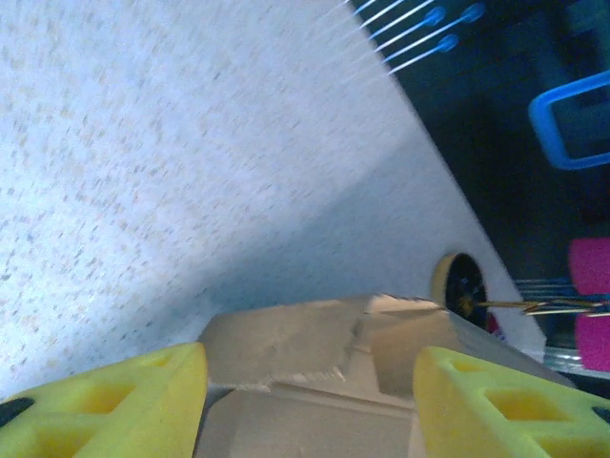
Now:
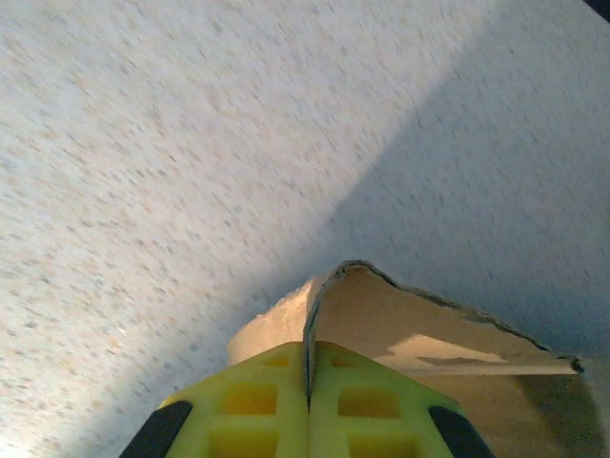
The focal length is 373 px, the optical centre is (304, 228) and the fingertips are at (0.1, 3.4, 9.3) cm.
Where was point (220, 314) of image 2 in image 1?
[175, 299]
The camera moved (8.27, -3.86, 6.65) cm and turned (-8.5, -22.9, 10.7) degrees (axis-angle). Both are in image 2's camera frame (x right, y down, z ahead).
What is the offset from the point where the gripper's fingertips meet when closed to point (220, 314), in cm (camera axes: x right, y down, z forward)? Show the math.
Match in image 1: (175, 299)
Lens distortion: small
Corrected for the turn = (175, 299) rotated by (8.5, 22.9, -10.7) degrees = (338, 248)
Parallax in x = 338 - 220 = 118 px
Pixels from centre = 338 - 304 = 34 px
Depth = (focal length * move right - pixels from centre * move ahead) / parallax = (373 * 8.27 - 34 * 6.65) / 118 = (3084.71 - 226.1) / 118 = 2858.61 / 118 = 24.2 cm
Right of the camera = (x - centre x) * depth / focal length = (220 - 304) * 24.2 / 373 = -5.4 cm
Down from the camera = (y - centre y) * depth / focal length = (314 - 228) * 24.2 / 373 = 5.6 cm
From the fingertips = (right, down, depth) - fingertips = (-5.4, 5.6, 24.2) - (0.1, 3.4, 9.3) = (-5.5, 2.2, 14.9) cm
Is that point where the fingertips would close? no
